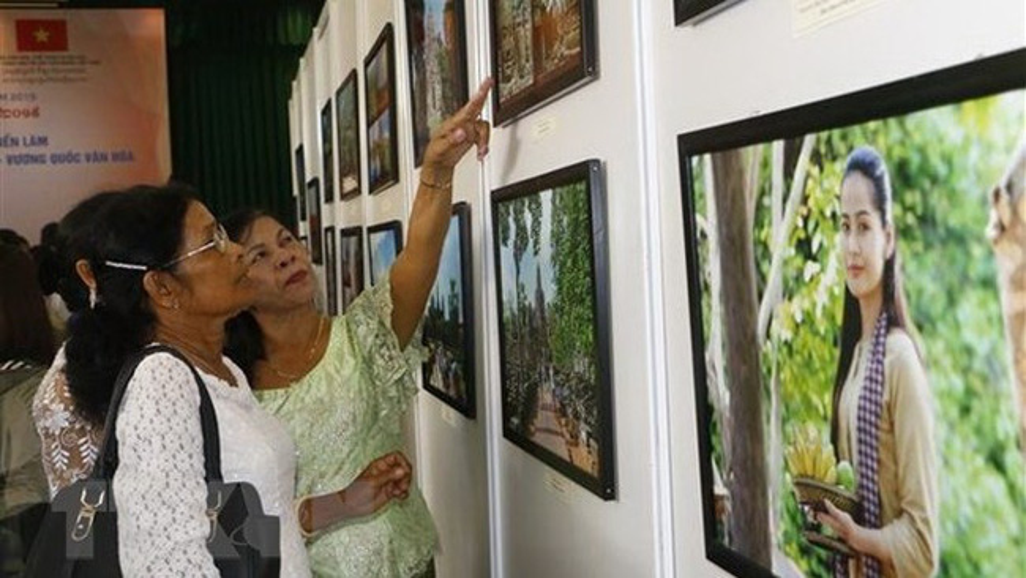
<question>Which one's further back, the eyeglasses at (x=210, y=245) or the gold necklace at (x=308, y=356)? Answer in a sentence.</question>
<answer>Given the eyeglasses at (x=210, y=245) and the gold necklace at (x=308, y=356), the farther one from the lens is the gold necklace.</answer>
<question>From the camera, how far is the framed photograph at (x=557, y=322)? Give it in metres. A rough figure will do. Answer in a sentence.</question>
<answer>Looking through the camera, the framed photograph at (x=557, y=322) is about 2.3 m away.</answer>
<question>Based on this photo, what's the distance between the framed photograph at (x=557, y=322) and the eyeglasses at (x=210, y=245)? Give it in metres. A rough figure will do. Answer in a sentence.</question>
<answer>Taking depth into account, the framed photograph at (x=557, y=322) and the eyeglasses at (x=210, y=245) are 0.5 m apart.</answer>
